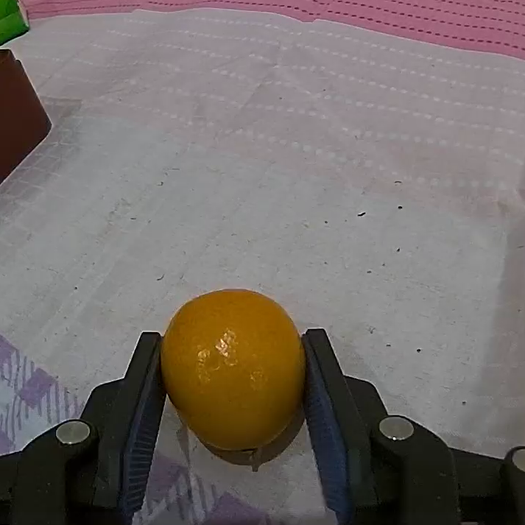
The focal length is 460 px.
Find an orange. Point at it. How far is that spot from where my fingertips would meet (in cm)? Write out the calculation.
Where the fingertips would meet: at (233, 354), depth ≈ 12.9 cm
Orange: at (232, 352), depth ≈ 9.7 cm
Ahead = object depth - fingertip depth = 9.7 - 12.9 = -3.2 cm
Right of the fingertips ≈ 0.0 cm
Down from the fingertips ≈ -1.0 cm
Total distance = √(ahead² + right² + down²) = √((-3.2)² + 0.0² + (-1.0)²) = 3.4 cm
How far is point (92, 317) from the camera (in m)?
0.149
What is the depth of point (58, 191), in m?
0.198
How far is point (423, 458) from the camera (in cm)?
6.7
